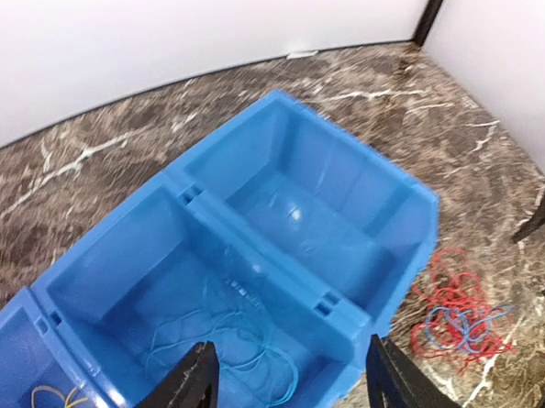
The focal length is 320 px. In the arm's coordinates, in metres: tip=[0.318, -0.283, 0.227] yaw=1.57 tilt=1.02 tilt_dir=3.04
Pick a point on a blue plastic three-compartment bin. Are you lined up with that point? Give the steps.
Blue plastic three-compartment bin: pixel (313, 236)
Where the gripper would land if it went straight down: (256, 370)
Offset right in the picture: about 0.061 m
Offset up in the picture: about 0.150 m
Picture right, in the arm's axes = (cos(yaw), sin(yaw)) = (cos(1.57), sin(1.57)) = (0.001, 1.000)
Picture up, in the arm's axes = (-sin(yaw), cos(yaw)) = (-1.000, 0.001)
Move = offset right * picture right + offset up * picture up = 0.061 * (0.001, 1.000) + 0.150 * (-1.000, 0.001) = (-0.150, 0.061) m
Goal = tip + move = (0.318, -0.283) + (-0.150, 0.061) = (0.168, -0.222) m
Distance to move = sqrt((-0.150)^2 + 0.061^2) = 0.162 m
Lined up (within 0.02 m)? 0.162 >= 0.02, so no
